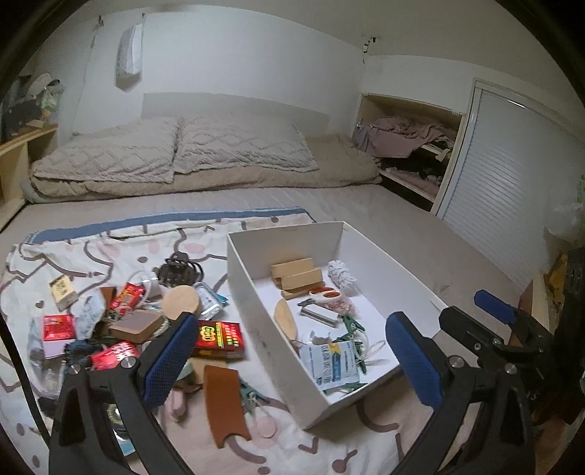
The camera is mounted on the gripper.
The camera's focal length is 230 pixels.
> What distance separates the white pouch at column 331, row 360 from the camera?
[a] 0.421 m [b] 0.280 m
[b]
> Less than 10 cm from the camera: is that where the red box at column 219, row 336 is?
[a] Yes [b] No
[b]
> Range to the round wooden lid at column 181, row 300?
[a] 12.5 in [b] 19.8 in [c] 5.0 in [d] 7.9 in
[a]
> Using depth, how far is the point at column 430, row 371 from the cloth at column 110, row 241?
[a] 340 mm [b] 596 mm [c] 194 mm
[b]
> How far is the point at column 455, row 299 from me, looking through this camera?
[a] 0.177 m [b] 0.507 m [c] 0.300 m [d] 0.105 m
[b]
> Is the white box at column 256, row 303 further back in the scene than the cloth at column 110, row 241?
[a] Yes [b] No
[b]
